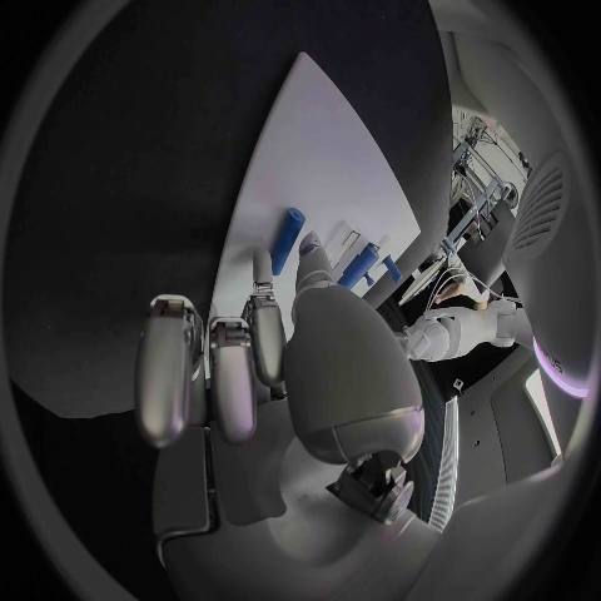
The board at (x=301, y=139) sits 9 cm from the camera.
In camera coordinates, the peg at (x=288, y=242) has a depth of 12 cm.
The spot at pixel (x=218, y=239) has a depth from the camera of 12 cm.
